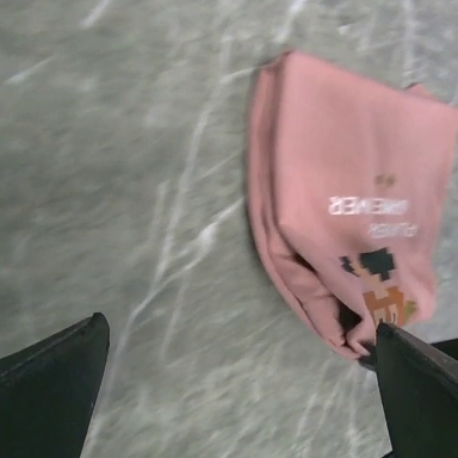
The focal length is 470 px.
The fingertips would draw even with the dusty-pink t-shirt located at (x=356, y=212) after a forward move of 18 centimeters.
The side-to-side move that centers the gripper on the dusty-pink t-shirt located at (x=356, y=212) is 8 centimeters right.
